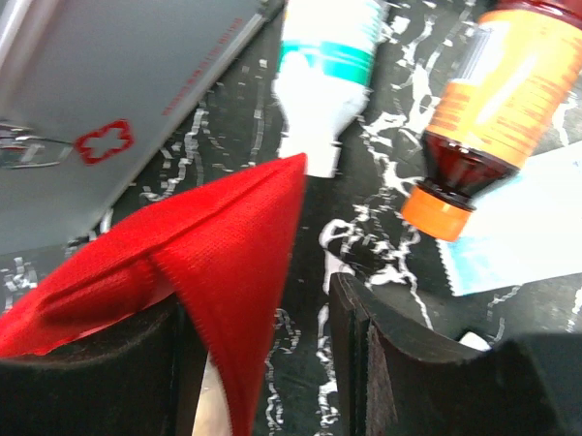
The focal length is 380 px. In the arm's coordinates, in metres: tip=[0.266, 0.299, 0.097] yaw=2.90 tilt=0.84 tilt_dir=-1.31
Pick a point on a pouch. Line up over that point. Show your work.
Pouch: pixel (236, 254)
Where the gripper would land: (272, 279)
Gap right in the image ≈ 0.004 m
Gap up in the image ≈ 0.016 m
Image right, in the arm's axes = (cos(yaw), sin(yaw)) = (cos(2.90), sin(2.90)) = (-0.971, 0.239)
Image up, in the arm's axes = (-sin(yaw), cos(yaw)) = (-0.239, -0.971)
Move = gap right × image right + gap up × image up = 0.004 × (-0.971, 0.239) + 0.016 × (-0.239, -0.971) = (-0.008, -0.015) m
Target = tip + move = (0.266, 0.299) + (-0.008, -0.015) = (0.258, 0.284) m
Length of the move = √((-0.008)² + (-0.015)²) = 0.017 m
Lined up before moving (within 0.02 m)? 0.017 < 0.02, so yes
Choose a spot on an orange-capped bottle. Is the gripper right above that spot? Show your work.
Orange-capped bottle: pixel (496, 97)
Where the gripper would land: (272, 279)
Gap right in the image ≈ 0.074 m
Gap up in the image ≈ 0.069 m
Image right, in the arm's axes = (cos(yaw), sin(yaw)) = (cos(2.90), sin(2.90)) = (-0.971, 0.239)
Image up, in the arm's axes = (-sin(yaw), cos(yaw)) = (-0.239, -0.971)
Move = gap right × image right + gap up × image up = 0.074 × (-0.971, 0.239) + 0.069 × (-0.239, -0.971) = (-0.088, -0.049) m
Target = tip + move = (0.266, 0.299) + (-0.088, -0.049) = (0.178, 0.250) m
Length of the move = √((-0.088)² + (-0.049)²) = 0.101 m
Lined up (within 0.02 m)? 0.101 ≥ 0.02, so no
